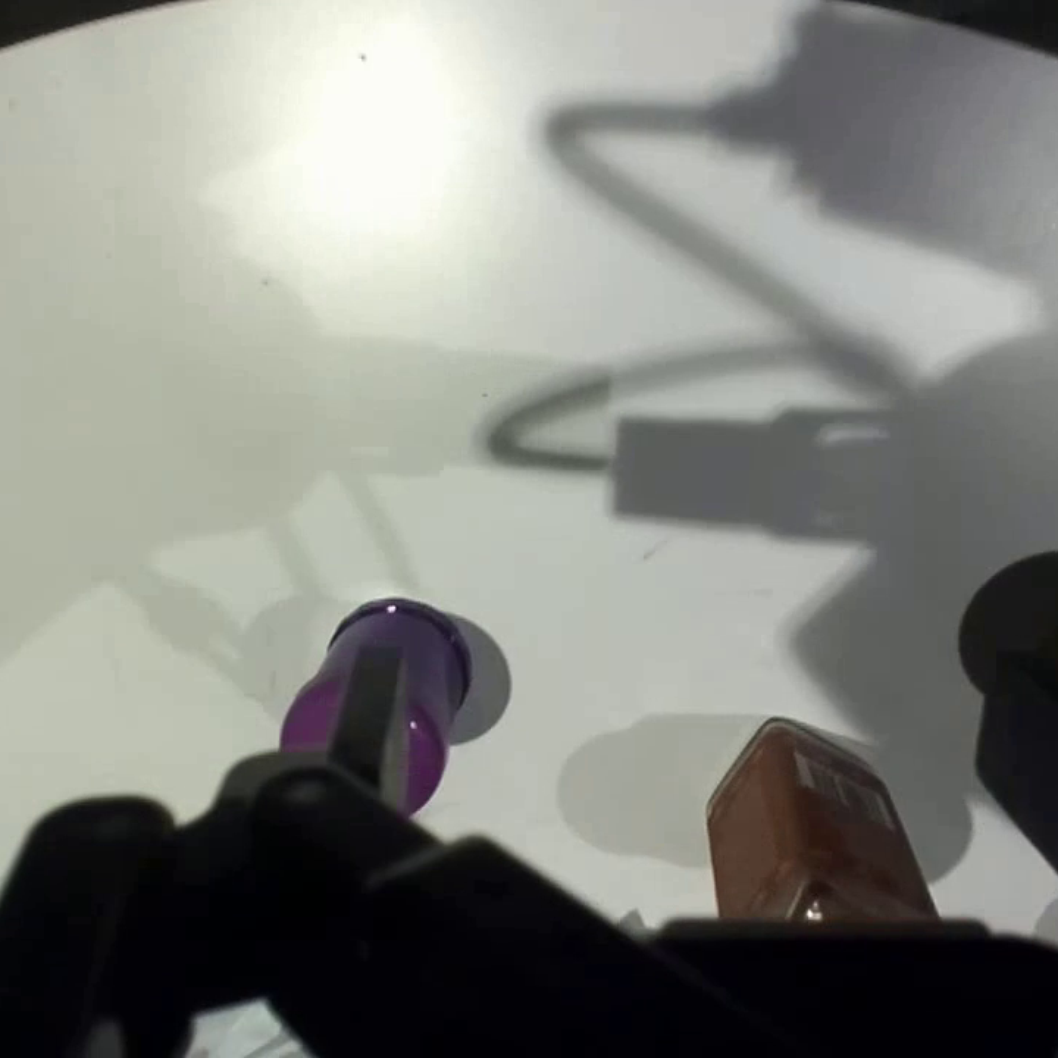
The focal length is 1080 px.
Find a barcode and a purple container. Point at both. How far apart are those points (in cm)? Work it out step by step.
Barcode: pixel (847, 791), depth ≈ 31.1 cm
Purple container: pixel (396, 622), depth ≈ 33.0 cm
Difference across the image ≈ 14.0 cm
Depth difference = 33.0 − 31.1 = 1.9 cm
Distance = √(difference across the image² + depth difference²) = √(14.0² + 1.9²) = 14.1 cm
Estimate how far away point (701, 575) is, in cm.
31.8
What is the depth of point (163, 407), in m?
0.324
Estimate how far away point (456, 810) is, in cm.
35.4
